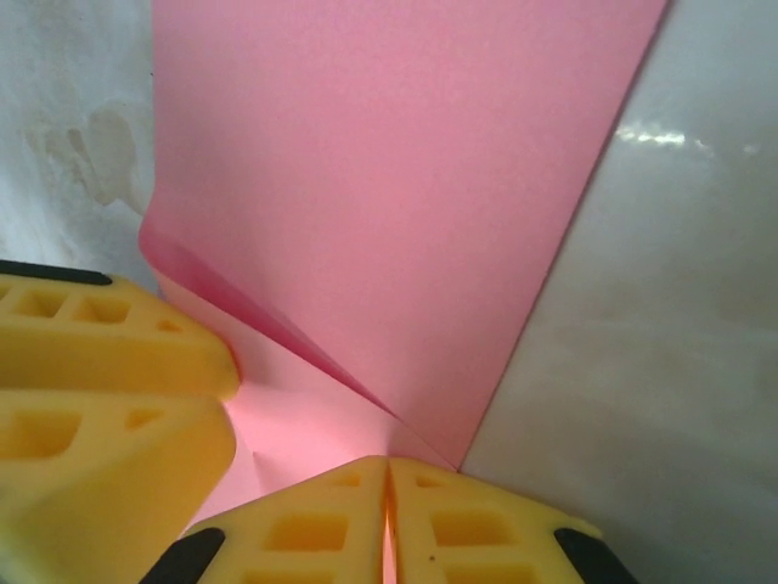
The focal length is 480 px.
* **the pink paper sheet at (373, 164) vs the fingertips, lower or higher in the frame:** Higher.
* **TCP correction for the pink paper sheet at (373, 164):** Left by 3 mm, up by 59 mm.
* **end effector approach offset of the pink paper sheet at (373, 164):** 6 mm.
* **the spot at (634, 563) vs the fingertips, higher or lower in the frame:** Lower.
